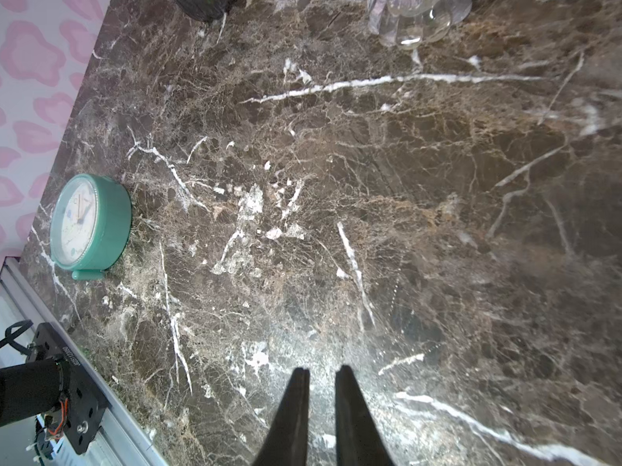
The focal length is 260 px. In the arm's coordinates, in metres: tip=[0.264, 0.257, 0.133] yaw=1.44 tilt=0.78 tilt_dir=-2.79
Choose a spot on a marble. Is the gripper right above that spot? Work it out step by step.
Marble: pixel (425, 217)
Going straight down, the gripper lands at: (384, 335)
Error right in the picture ≈ 0.036 m
Error up in the picture ≈ 0.084 m
Picture right, in the arm's axes = (cos(yaw), sin(yaw)) = (cos(1.44), sin(1.44)) = (0.130, 0.991)
Picture up, in the arm's axes = (-sin(yaw), cos(yaw)) = (-0.991, 0.130)
Move = error right * picture right + error up * picture up = 0.036 * (0.130, 0.991) + 0.084 * (-0.991, 0.130) = (-0.079, 0.047) m
New position = tip + move = (0.264, 0.257) + (-0.079, 0.047) = (0.185, 0.304) m
Distance to move = sqrt((-0.079)^2 + 0.047^2) = 0.092 m
Lined up (within 0.02 m)? 0.092 >= 0.02, so no
